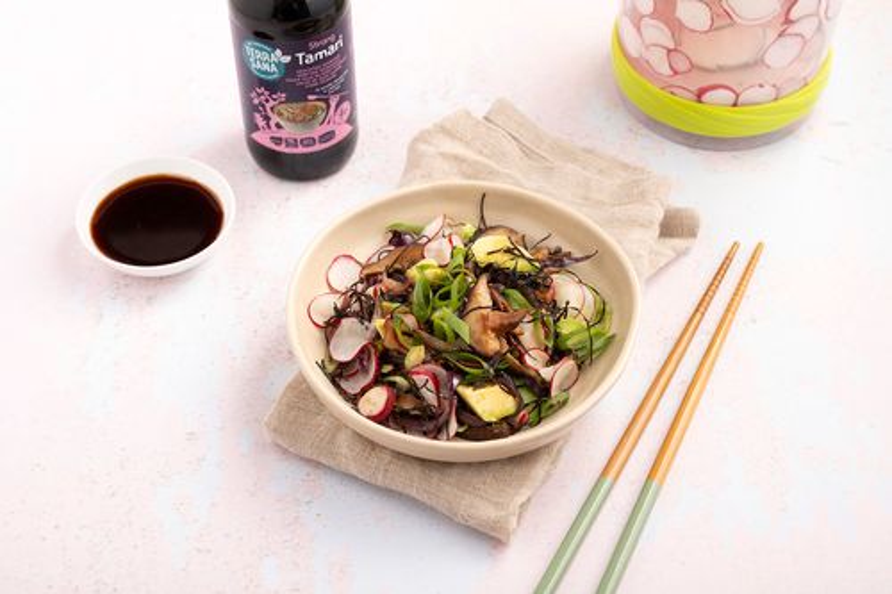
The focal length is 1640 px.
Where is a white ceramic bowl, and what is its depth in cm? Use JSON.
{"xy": [466, 207], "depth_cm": 96.5}
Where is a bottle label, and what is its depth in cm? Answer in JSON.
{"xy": [297, 88], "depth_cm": 97.1}
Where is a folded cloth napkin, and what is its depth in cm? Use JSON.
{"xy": [534, 172], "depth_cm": 103.2}
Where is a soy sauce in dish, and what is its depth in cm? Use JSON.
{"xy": [156, 220], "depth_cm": 99.8}
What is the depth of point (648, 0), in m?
1.013
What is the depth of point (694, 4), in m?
0.986
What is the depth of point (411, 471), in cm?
88.5
